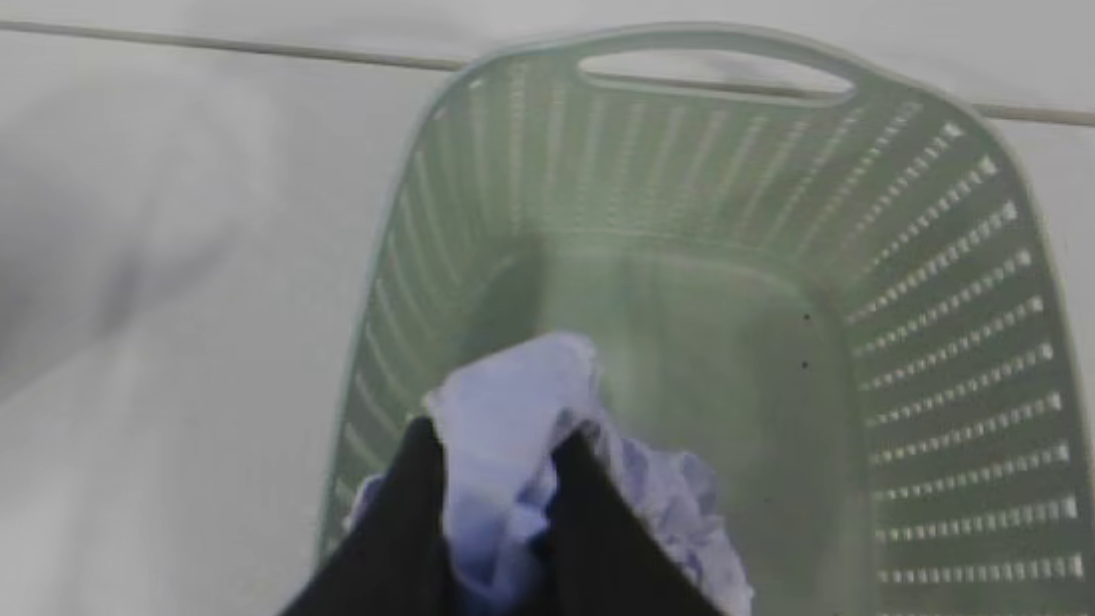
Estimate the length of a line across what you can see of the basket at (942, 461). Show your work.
Physical size: about 15.7 cm
Edges: (379, 241), (1089, 469)
Size in the image = sqrt((1089 - 379)^2 + (469 - 241)^2) = 746 px
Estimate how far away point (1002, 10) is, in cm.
33.9
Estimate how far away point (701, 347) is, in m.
0.294
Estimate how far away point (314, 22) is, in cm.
33.2
